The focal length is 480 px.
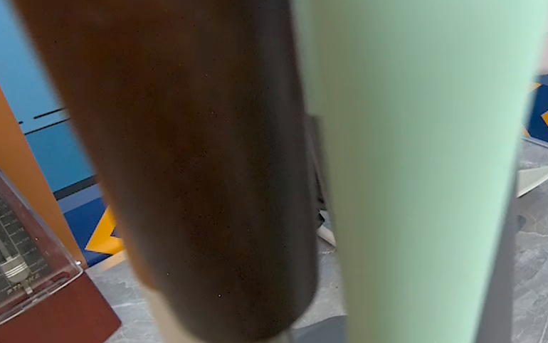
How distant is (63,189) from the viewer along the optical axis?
1.925 feet

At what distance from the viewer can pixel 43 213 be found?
581 mm

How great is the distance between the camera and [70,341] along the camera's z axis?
46.9cm

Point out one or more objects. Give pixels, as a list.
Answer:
- mint handle (422, 55)
- brown-handled utensil (148, 55)

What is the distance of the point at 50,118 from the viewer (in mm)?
557

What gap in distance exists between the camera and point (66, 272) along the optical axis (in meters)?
0.466

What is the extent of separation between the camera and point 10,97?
0.532 meters

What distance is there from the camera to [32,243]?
451 millimetres
